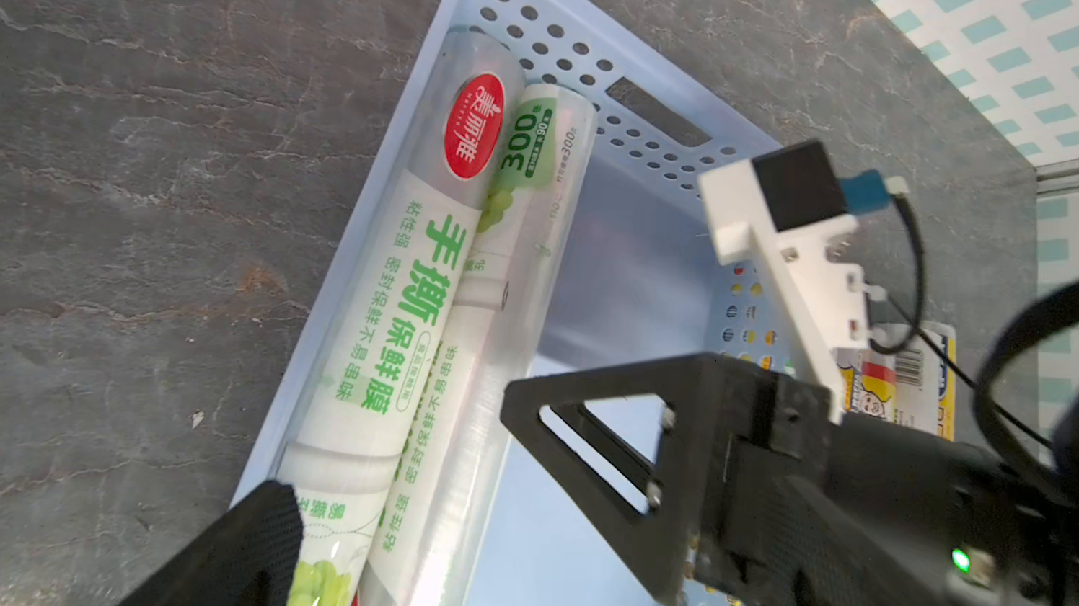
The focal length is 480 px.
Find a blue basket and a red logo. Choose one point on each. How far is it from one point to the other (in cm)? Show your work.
Blue basket: at (649, 300), depth ≈ 31.1 cm
Red logo: at (476, 114), depth ≈ 22.7 cm
Offset across the image ≈ 13.8 cm
Depth offset = 31.1 - 22.7 = 8.4 cm
Distance = sqrt(offset across the image^2 + depth offset^2) = sqrt(13.8^2 + 8.4^2) = 16.2 cm
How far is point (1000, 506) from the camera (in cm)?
13.4
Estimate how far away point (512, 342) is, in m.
0.228
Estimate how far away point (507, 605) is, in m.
0.251
